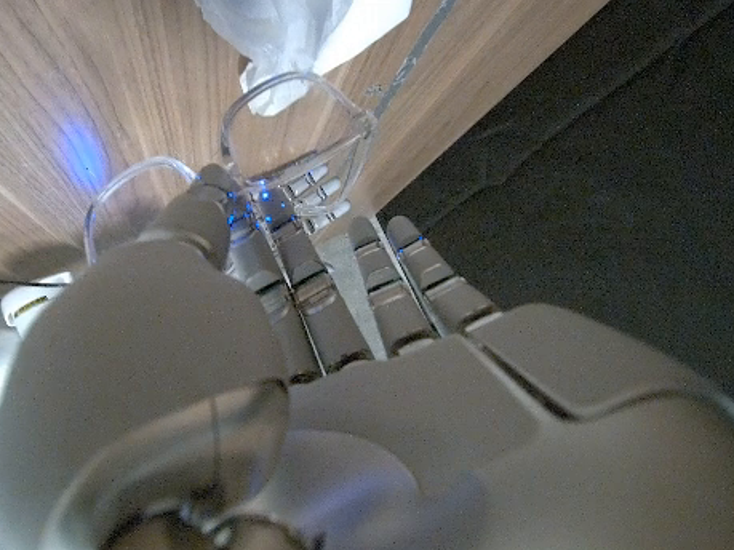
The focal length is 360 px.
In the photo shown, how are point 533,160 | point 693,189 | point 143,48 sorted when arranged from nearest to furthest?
point 143,48
point 693,189
point 533,160

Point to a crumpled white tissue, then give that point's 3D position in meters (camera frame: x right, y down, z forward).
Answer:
(301, 23), at (-0.040, -0.137, 0.209)

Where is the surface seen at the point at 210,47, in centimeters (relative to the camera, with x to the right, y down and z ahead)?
(-10.1, -13.5, 21.7)

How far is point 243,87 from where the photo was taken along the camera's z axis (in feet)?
0.850

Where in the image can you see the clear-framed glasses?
(287,120)

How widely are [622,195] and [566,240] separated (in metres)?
0.097

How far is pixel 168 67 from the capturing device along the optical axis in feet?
0.699

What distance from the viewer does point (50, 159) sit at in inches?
8.82

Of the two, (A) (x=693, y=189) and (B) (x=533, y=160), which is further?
(B) (x=533, y=160)

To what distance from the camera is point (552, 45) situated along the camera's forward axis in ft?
1.574

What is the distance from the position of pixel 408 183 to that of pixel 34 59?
72.3 cm

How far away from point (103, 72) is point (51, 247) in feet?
0.789

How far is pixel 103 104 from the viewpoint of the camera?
209mm

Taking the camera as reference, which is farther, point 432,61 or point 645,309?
point 645,309

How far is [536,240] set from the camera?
64.1 cm

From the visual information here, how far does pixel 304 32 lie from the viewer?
0.218 meters

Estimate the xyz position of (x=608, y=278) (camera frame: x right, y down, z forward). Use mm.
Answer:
(329, 6, 566)

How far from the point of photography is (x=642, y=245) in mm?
514

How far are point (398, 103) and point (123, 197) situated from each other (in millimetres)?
312
